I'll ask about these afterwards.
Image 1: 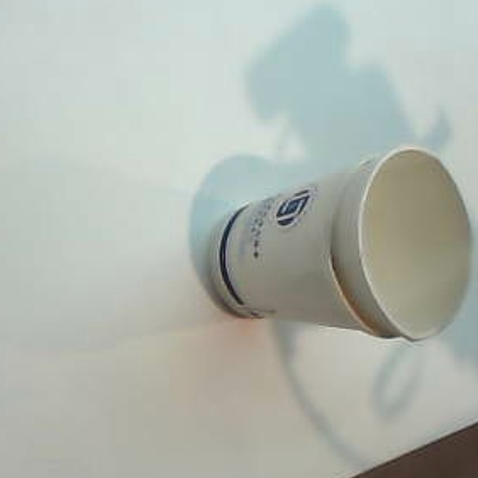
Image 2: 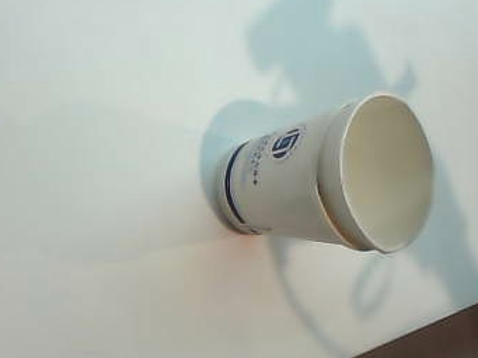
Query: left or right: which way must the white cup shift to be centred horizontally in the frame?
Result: left
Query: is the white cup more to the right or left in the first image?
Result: right
